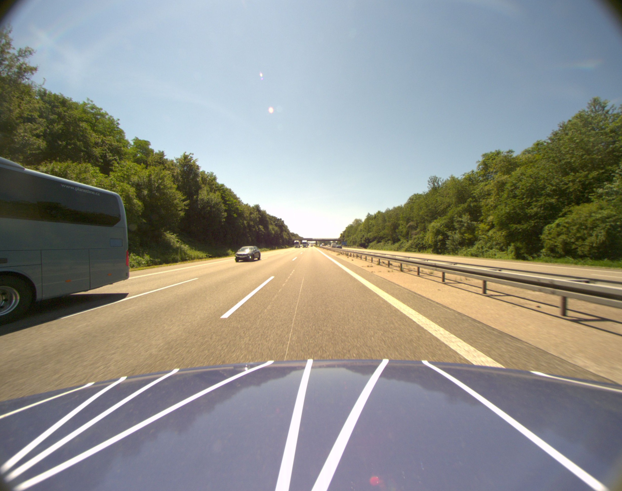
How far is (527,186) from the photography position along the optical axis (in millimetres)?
26881

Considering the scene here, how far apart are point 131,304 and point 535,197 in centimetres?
3819

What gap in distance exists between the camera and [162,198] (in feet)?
83.9

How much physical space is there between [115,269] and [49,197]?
2.62 meters

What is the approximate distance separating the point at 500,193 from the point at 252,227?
5629cm

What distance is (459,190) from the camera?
1860 inches

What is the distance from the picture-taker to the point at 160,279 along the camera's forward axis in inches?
461

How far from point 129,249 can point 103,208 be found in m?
1.56

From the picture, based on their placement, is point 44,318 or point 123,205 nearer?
point 44,318

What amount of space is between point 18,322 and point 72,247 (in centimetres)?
198

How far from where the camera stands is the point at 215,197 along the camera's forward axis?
36.6m

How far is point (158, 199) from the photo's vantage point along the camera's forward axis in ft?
84.0

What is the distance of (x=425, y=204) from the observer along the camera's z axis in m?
53.8

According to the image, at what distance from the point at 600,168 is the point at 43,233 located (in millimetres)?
41689

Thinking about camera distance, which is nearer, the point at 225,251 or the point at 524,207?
the point at 524,207

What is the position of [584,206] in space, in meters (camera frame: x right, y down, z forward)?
(26.33, -3.69, 21.62)

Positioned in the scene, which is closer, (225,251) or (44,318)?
(44,318)

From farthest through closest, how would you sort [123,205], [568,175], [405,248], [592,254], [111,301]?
[405,248] > [568,175] > [592,254] > [123,205] > [111,301]

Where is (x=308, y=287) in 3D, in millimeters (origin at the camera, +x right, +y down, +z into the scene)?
(-96, 1645, 8770)

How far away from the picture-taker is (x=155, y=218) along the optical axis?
2548cm

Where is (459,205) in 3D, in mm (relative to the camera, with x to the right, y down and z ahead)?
(29479, -7821, 44570)

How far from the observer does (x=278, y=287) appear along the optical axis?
8.80 m

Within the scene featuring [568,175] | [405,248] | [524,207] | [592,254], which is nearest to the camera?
[592,254]
